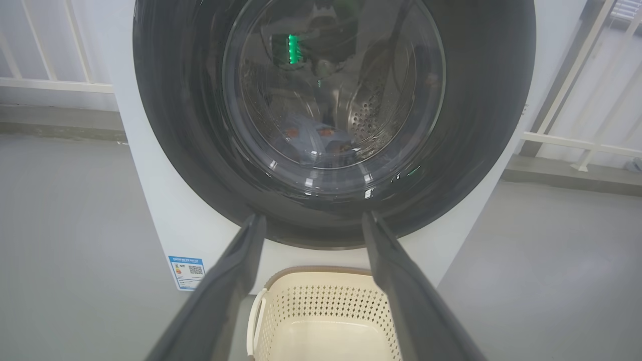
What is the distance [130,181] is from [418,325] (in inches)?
43.10

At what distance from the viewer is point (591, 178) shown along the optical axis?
1.36 meters

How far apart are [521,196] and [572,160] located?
0.73m

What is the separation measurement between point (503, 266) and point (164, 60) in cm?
100.6

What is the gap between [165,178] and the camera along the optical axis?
0.40 meters

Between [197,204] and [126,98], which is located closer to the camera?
[126,98]

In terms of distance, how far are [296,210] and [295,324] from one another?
11.89 inches

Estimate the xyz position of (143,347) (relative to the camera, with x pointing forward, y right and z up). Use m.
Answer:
(0.462, -0.355, -0.304)

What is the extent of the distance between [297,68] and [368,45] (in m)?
0.10

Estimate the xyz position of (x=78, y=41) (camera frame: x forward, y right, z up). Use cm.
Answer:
(87.8, -95.4, 59.4)

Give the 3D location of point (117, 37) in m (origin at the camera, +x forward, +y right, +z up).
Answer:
(0.284, -0.254, 0.192)

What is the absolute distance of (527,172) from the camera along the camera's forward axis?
133.6 cm

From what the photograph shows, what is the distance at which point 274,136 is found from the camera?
1.243ft

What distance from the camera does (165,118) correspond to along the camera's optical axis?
12.14 inches

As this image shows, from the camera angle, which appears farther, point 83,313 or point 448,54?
point 83,313

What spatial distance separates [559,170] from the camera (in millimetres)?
1408

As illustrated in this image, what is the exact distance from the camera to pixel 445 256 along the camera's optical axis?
51.1cm

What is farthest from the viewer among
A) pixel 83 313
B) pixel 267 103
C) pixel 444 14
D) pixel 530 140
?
pixel 530 140

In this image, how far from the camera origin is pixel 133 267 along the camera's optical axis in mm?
611

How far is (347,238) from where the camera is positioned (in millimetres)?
422

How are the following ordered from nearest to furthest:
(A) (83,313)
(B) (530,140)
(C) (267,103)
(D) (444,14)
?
(D) (444,14) < (C) (267,103) < (A) (83,313) < (B) (530,140)

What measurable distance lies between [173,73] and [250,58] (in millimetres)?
97

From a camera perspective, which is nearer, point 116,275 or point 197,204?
point 197,204
